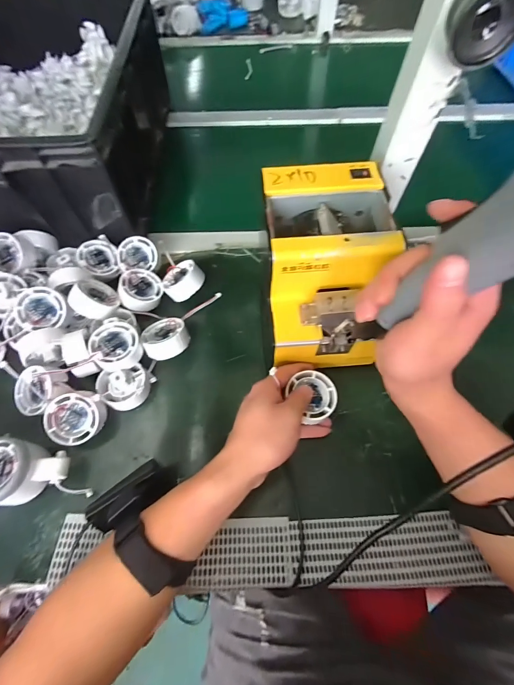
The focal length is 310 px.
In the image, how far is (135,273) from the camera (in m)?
0.412

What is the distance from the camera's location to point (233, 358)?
15.34 inches

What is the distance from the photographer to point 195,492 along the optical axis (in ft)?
0.829

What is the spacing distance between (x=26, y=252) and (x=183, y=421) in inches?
12.14

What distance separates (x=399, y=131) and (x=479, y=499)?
13.75 inches

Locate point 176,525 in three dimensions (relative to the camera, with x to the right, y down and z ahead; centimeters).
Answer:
(-6.4, 14.5, 24.9)

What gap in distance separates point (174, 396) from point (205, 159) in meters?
0.957

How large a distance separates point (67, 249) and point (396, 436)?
0.506 metres

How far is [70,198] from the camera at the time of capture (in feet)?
1.259

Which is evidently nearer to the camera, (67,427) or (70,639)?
(70,639)

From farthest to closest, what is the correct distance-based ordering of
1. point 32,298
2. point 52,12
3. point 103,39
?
point 52,12
point 103,39
point 32,298

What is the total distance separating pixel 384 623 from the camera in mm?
497

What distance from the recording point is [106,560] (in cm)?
25.6

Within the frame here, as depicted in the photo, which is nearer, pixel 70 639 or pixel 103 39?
pixel 70 639

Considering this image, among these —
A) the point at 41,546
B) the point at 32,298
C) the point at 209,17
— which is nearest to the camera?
the point at 41,546

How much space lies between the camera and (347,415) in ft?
1.178

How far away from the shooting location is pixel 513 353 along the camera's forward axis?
17.44 inches

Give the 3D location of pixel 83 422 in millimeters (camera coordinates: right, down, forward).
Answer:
(-186, 86, 334)

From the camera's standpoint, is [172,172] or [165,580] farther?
[172,172]

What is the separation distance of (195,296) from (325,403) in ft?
0.734

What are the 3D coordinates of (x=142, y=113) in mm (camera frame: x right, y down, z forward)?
(-184, -370, 499)

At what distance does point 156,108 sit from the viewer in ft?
1.887

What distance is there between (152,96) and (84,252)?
346 mm
